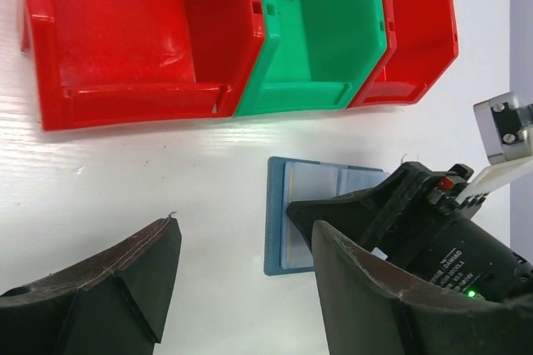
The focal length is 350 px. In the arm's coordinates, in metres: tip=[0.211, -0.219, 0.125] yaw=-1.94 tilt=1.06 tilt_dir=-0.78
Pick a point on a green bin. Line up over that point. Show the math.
Green bin: pixel (325, 37)
Going straight down, the gripper lands at: (152, 215)
Offset right in the image ≈ 0.144 m
Offset up in the image ≈ 0.157 m
Image right, in the arm's axes = (cos(yaw), sin(yaw)) = (cos(-1.94), sin(-1.94)) = (-0.361, -0.933)
Image up, in the arm's axes = (-sin(yaw), cos(yaw)) = (0.933, -0.361)
Move = offset right * image right + offset up * image up = 0.144 * (-0.361, -0.933) + 0.157 * (0.933, -0.361) = (0.094, -0.191) m
Target = tip + move = (0.211, -0.219) + (0.094, -0.191) = (0.305, -0.410) m
Length of the move = sqrt(0.094^2 + (-0.191)^2) = 0.213 m
Lined up before moving (within 0.02 m)? 0.213 >= 0.02, so no
